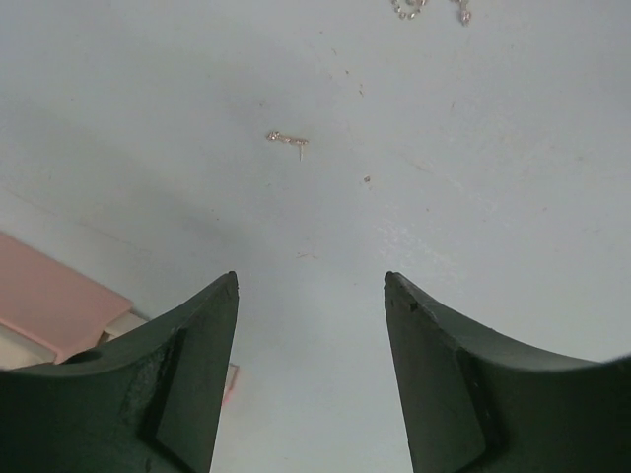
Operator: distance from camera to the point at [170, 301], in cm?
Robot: 28.1 cm
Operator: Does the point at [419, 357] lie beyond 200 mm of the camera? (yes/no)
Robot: no
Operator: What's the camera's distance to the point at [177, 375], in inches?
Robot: 3.5 in
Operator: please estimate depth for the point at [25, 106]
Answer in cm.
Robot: 26.0 cm
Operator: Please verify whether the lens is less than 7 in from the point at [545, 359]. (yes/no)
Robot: yes
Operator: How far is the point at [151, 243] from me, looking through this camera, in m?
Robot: 0.274 m
